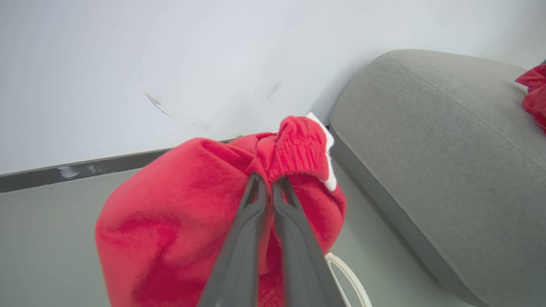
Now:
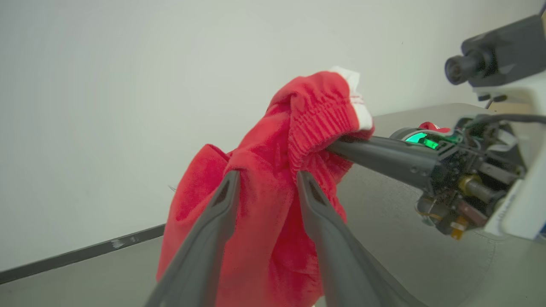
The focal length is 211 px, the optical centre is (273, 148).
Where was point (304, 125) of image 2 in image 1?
moved
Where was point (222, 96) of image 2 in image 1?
out of view
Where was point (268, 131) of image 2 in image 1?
moved
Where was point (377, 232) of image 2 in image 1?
[445, 204]
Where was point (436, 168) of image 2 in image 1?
moved
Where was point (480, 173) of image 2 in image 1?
moved
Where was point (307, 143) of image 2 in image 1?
moved
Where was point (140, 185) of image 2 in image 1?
[98, 86]
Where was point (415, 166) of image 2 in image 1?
moved
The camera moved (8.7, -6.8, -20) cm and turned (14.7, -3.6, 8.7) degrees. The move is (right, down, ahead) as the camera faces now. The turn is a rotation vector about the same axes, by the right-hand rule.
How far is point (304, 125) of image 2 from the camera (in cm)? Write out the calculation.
In image 1: it moved, so can't triangulate
Estimated depth: about 11.0 cm
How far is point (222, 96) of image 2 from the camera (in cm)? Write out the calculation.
In image 1: out of view, so can't triangulate
Estimated depth: about 53.4 cm
